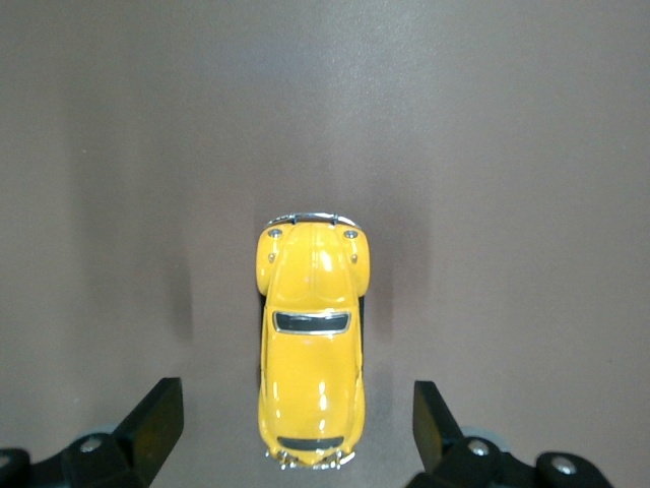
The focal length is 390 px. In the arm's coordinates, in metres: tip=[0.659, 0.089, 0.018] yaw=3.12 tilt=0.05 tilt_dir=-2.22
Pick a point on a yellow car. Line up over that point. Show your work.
Yellow car: pixel (312, 254)
Spot straight below the gripper: (301, 388)
Offset right in the image ≈ 0.005 m
Offset up in the image ≈ 0.057 m
Image right, in the arm's axes = (cos(yaw), sin(yaw)) = (cos(3.12), sin(3.12)) = (-1.000, 0.022)
Image up, in the arm's axes = (-sin(yaw), cos(yaw)) = (-0.022, -1.000)
Move = offset right × image right + offset up × image up = 0.005 × (-1.000, 0.022) + 0.057 × (-0.022, -1.000) = (-0.006, -0.057) m
Target = tip + move = (0.659, 0.089) + (-0.006, -0.057) = (0.653, 0.032) m
Length of the move = √((-0.006)² + (-0.057)²) = 0.057 m
Already lined up (within 0.02 m)? 0.057 ≥ 0.02, so no
